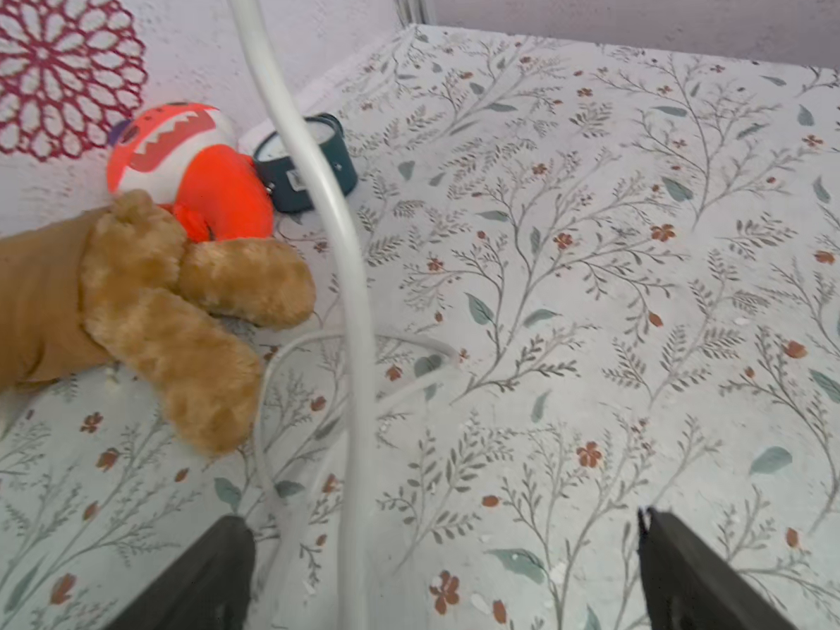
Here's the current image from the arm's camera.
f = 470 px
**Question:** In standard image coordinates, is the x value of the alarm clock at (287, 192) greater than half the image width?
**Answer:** no

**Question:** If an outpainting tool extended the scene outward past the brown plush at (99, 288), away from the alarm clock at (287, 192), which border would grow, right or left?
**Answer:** left

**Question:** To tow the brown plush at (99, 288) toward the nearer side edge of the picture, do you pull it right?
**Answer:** no

